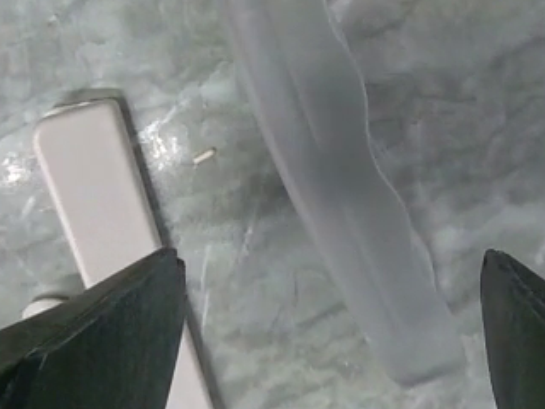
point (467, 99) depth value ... 16 centimetres.
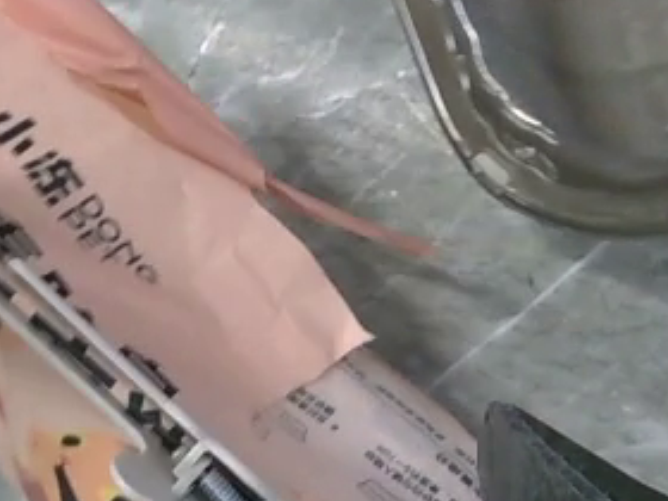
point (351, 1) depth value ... 38 centimetres.
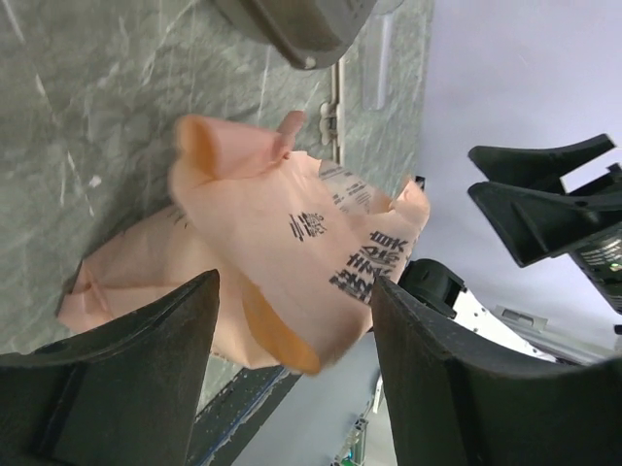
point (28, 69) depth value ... 18 centimetres.
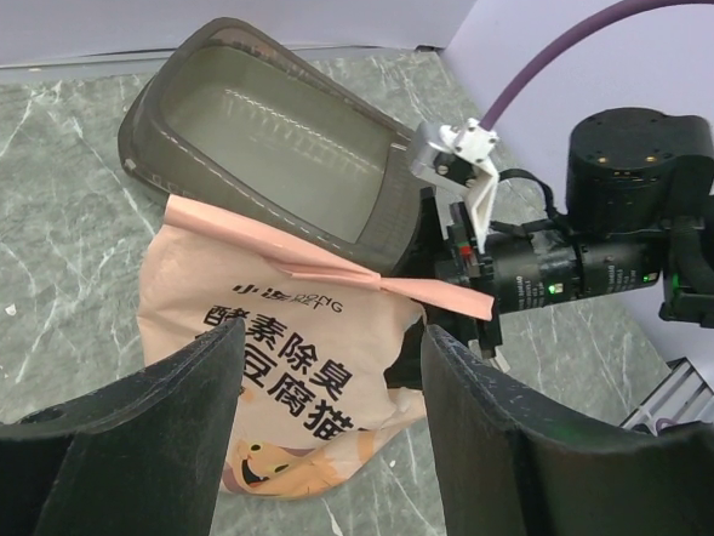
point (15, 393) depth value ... 40 centimetres.
